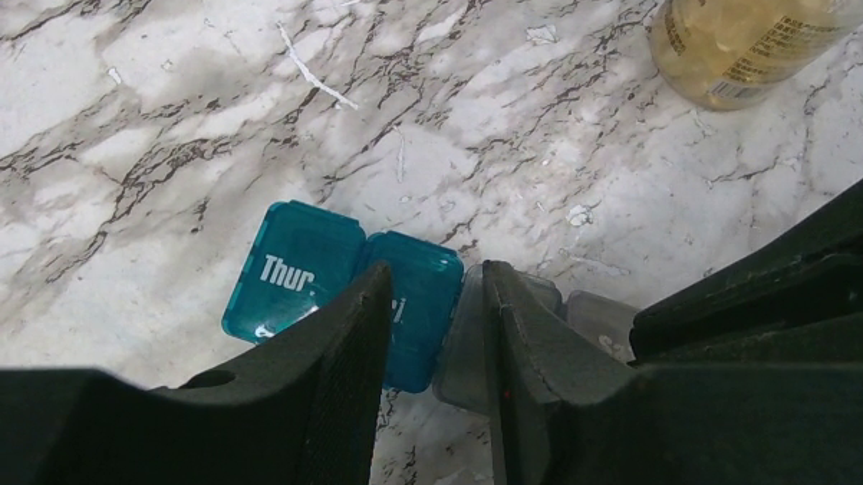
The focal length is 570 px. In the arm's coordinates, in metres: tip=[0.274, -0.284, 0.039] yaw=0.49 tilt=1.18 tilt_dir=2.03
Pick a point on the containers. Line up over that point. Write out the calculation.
Containers: at (302, 283)
Spot straight below the gripper: (437, 276)
Error right in the image ≈ -0.036 m
Error up in the image ≈ -0.002 m
Image right, in the arm's axes = (cos(yaw), sin(yaw)) = (cos(0.49), sin(0.49)) = (0.882, 0.471)
Image up, in the arm's axes = (-sin(yaw), cos(yaw)) = (-0.471, 0.882)
Move = error right * image right + error up * image up = -0.036 * (0.882, 0.471) + (-0.002) * (-0.471, 0.882) = (-0.031, -0.019) m
Goal = tip + move = (0.274, -0.284) + (-0.031, -0.019) = (0.243, -0.303) m
Length of the move = sqrt((-0.031)^2 + (-0.019)^2) = 0.036 m
Lined up already (within 0.02 m)? 0.036 >= 0.02, so no
